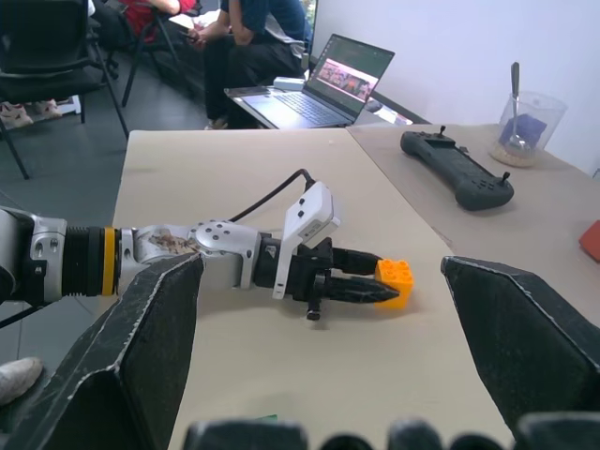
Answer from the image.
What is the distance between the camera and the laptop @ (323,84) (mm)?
about 1208 millimetres
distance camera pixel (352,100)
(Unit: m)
about 1.116 metres
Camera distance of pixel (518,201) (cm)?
about 57.9 centimetres
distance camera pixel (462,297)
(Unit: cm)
about 9.3 centimetres
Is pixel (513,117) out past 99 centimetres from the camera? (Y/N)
N
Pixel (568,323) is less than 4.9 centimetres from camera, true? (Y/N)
N
